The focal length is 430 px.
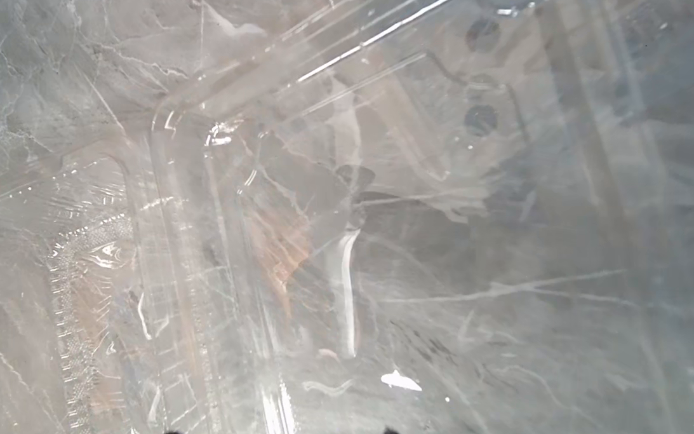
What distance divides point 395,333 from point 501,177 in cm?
7.1

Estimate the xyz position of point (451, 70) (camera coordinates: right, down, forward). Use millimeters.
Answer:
(41, -56, 183)

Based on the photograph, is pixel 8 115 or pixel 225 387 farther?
pixel 8 115

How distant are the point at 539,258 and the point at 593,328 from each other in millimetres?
28

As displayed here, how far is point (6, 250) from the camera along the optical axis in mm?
234

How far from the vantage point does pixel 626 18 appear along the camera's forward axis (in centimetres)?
17.1

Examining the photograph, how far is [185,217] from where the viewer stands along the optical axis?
208mm

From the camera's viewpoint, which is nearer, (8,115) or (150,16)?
(150,16)

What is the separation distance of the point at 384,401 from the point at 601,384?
0.253 feet

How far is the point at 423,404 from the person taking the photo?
0.590 ft

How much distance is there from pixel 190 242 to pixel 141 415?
0.291ft

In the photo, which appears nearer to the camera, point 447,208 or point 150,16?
point 447,208

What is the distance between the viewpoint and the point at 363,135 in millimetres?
190

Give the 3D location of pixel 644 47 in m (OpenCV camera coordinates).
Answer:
(0.103, -0.056, 0.169)

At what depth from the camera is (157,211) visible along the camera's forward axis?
0.211 meters

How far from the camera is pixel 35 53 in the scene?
236mm

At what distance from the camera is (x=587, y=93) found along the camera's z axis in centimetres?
17.2
